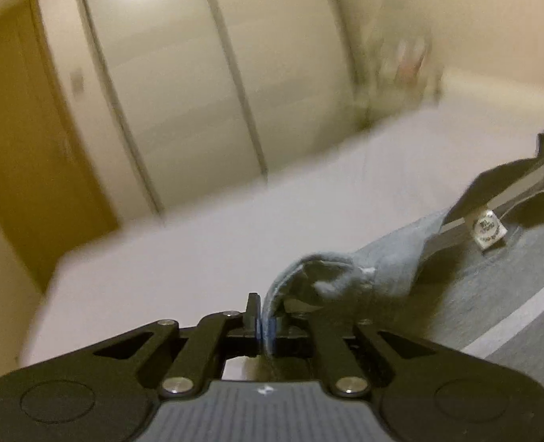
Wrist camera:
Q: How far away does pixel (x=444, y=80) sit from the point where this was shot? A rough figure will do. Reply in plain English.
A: It's about 117 centimetres away.
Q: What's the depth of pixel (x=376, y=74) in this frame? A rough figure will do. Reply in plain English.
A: Roughly 167 centimetres from the viewpoint.
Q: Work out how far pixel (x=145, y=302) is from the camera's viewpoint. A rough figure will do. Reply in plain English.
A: The depth is 63 centimetres.
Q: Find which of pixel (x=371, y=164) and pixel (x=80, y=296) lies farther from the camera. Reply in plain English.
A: I'd go with pixel (x=371, y=164).
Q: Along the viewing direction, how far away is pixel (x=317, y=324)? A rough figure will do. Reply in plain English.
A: 10 centimetres or so.
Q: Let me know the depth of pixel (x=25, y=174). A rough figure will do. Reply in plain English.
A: The camera is 125 centimetres from pixel (x=25, y=174).
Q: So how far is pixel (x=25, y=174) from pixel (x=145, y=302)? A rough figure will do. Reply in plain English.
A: Roughly 136 centimetres in a straight line.
